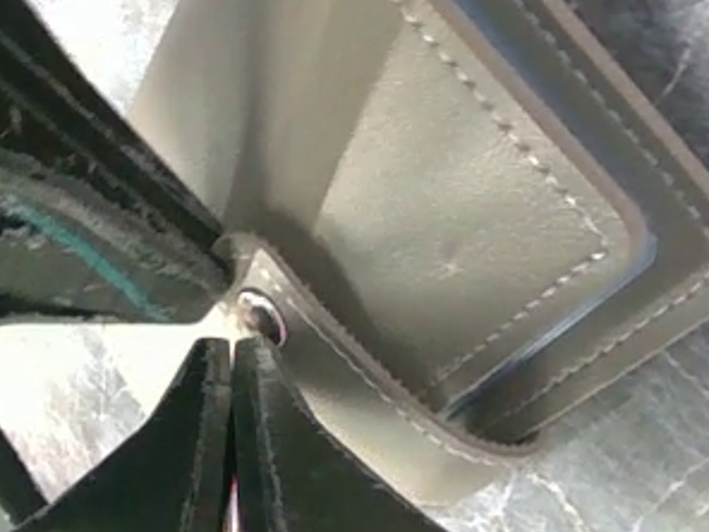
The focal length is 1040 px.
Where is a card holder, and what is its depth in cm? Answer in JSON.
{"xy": [492, 236], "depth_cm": 12.1}
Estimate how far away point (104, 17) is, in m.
0.197
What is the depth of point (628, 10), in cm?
11.6
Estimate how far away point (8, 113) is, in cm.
10.8
